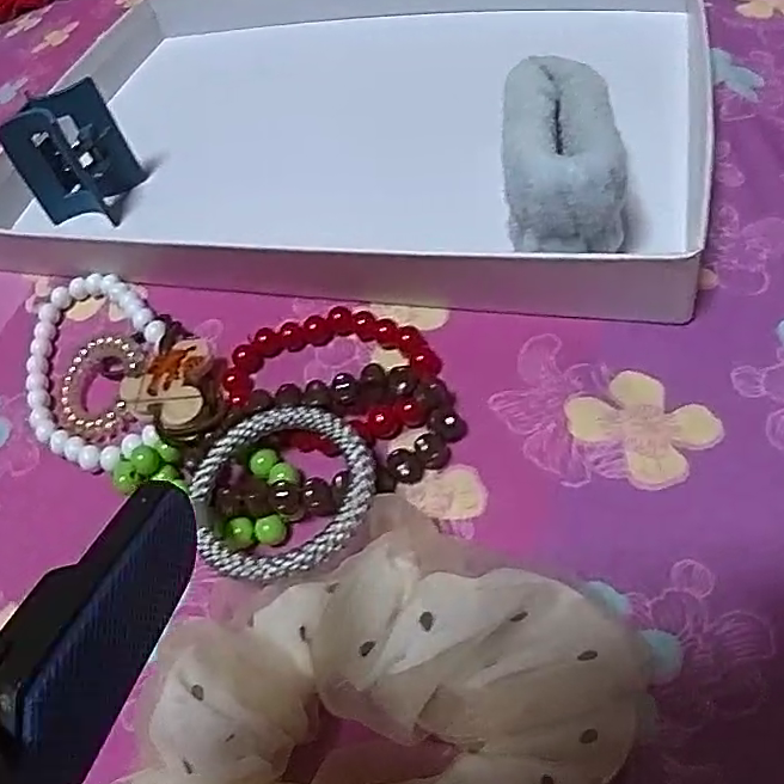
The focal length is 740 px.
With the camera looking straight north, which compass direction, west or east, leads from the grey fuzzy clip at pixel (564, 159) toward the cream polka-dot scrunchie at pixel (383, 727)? west
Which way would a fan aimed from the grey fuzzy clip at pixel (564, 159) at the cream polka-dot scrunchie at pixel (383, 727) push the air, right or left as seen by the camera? left
